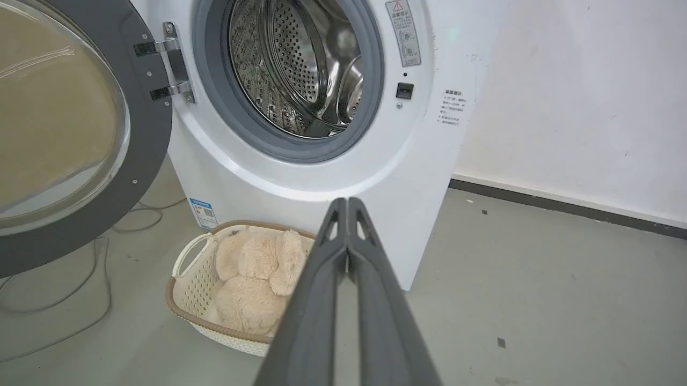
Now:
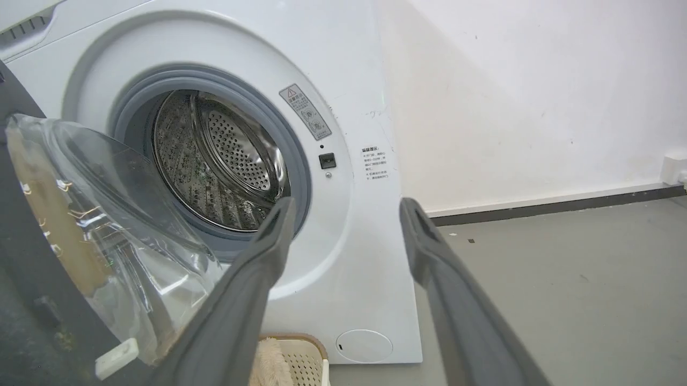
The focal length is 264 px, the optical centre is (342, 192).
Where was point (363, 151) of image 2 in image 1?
[446, 92]
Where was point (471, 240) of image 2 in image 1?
[484, 211]
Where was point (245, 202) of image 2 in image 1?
[289, 108]
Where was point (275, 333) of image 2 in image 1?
[299, 229]
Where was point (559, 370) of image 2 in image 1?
[520, 338]
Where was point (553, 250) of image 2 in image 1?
[556, 245]
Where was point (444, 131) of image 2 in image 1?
[508, 99]
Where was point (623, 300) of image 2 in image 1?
[599, 306]
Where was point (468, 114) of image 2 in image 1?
[539, 90]
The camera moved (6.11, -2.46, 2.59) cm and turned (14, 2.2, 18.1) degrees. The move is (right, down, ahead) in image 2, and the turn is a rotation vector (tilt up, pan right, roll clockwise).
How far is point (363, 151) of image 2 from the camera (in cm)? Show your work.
In image 1: (446, 92)
Lens distortion: small
With the camera's turn undone = (446, 92) rotated by (-14, -2.2, -18.1) degrees = (404, 138)
Parallax in x = 404 - 363 = 41 px
Pixels from centre = 404 - 342 = 62 px
Depth = (focal length · move right - pixels from centre · move ahead) / parallax = (264 · 6.11 - 62 · 2.59) / 41 = (1613.04 - 160.58) / 41 = 1452.46 / 41 = 35.4 cm
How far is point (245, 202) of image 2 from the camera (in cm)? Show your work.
In image 1: (289, 108)
Lens distortion: small
With the camera's turn undone = (289, 108) rotated by (-14, -2.2, -18.1) degrees = (268, 195)
Parallax in x = 268 - 245 = 23 px
Pixels from centre = 268 - 342 = -74 px
Depth = (focal length · move right - pixels from centre · move ahead) / parallax = (264 · 6.11 - (-74) · 2.59) / 23 = (1613.04 - (-191.66)) / 23 = 1804.7 / 23 = 78.5 cm
